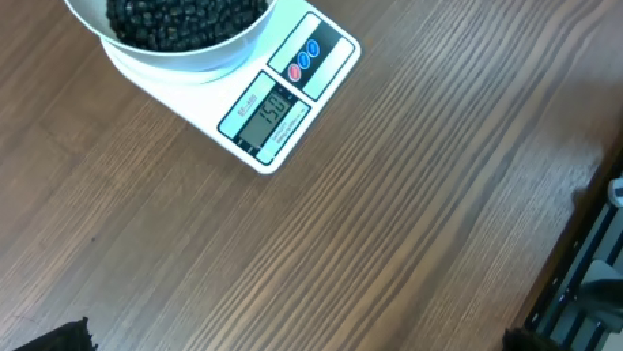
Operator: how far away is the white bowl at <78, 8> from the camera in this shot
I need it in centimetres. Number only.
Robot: 30.7
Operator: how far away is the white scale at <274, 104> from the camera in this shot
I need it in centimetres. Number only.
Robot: 38.8
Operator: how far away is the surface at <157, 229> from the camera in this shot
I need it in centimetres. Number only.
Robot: 37.3
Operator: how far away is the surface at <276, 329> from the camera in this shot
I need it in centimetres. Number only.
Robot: 36.6
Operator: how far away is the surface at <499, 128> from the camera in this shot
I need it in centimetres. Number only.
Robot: 42.6
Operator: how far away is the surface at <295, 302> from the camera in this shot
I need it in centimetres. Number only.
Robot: 37.2
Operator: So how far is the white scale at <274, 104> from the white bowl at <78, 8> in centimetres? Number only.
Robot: 16.1
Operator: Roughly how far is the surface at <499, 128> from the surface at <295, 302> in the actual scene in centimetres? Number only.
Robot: 25.3
